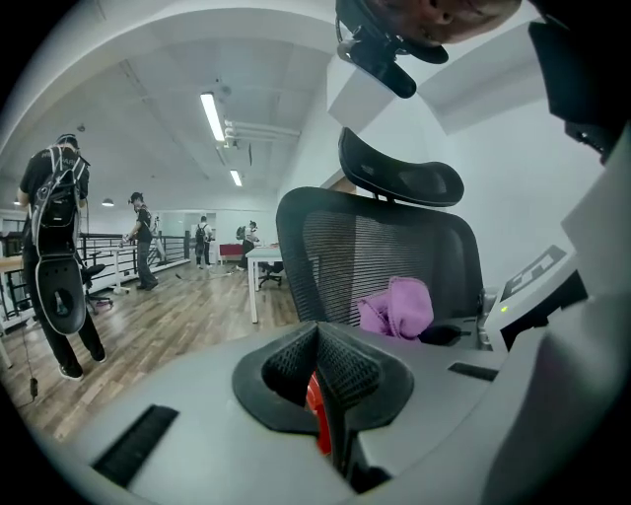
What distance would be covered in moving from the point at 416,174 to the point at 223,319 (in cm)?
197.7

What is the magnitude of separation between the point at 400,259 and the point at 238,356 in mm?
226

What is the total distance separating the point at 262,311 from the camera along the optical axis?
174.8cm

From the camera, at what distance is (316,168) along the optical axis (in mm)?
1459

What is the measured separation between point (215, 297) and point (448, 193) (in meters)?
2.732

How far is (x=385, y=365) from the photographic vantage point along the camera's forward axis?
2.18 inches

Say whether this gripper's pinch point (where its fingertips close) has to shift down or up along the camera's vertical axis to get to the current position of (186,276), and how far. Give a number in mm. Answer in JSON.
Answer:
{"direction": "down", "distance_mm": 559}

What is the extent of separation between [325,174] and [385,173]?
1.169 meters

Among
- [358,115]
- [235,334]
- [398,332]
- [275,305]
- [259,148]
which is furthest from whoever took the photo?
[259,148]

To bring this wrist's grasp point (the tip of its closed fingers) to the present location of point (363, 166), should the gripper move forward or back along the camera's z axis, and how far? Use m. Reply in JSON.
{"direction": "forward", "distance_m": 0.107}

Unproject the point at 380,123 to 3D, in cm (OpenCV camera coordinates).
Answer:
(28.3, -58.0, 51.7)

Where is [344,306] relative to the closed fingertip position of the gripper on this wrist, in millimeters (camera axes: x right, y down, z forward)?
(23, 9, 54)

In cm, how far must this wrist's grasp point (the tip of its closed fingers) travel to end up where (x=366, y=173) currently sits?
22.4

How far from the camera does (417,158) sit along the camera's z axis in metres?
0.390

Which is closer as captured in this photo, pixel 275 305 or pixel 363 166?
pixel 363 166

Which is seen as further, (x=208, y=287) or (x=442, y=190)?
(x=208, y=287)

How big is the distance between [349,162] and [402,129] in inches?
18.47

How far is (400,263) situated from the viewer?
0.206m

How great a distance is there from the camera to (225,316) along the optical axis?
4.959ft

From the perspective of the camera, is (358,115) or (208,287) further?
(208,287)

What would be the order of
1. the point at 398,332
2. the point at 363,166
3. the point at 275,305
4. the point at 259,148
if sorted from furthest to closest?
the point at 259,148
the point at 275,305
the point at 363,166
the point at 398,332

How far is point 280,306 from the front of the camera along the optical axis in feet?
6.363

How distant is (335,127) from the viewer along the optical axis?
1048 mm

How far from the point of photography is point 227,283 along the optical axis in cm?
276.9

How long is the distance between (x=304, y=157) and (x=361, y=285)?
2279mm

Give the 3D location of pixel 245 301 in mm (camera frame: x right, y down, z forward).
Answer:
(-1048, 723, 2008)

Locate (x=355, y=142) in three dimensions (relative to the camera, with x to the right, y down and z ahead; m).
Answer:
(0.062, -0.180, 0.208)
